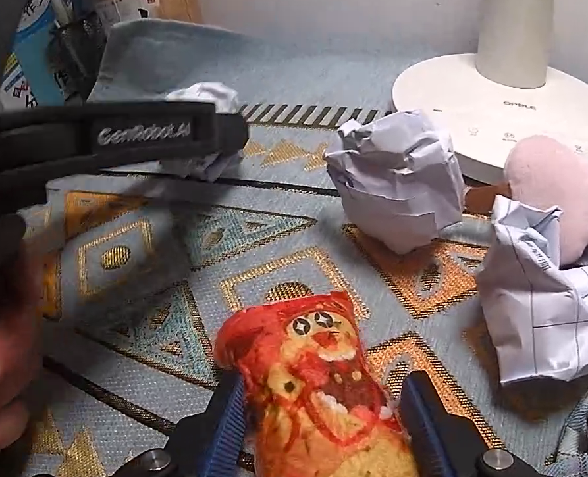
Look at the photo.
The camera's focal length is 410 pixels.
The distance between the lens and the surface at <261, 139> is 244 mm.
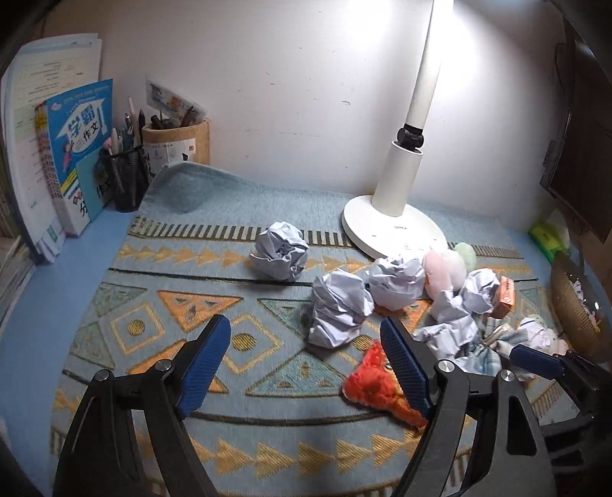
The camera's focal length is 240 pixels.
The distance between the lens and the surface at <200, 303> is 191 mm.
